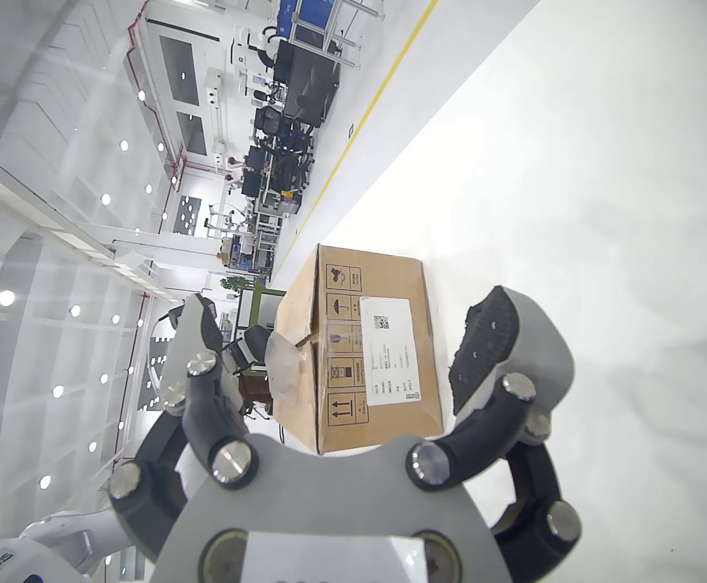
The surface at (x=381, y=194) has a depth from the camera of 0.54 m.
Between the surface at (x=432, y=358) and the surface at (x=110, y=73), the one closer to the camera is the surface at (x=432, y=358).
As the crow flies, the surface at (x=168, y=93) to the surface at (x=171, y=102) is 0.21 m.
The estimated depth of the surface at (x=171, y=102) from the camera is 5.62 m.
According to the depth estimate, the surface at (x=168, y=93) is 5.44 m from the camera.
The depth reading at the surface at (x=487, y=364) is 0.08 m.
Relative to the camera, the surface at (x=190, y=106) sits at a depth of 5.66 m.
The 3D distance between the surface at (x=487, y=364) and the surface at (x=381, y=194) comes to 0.51 m.
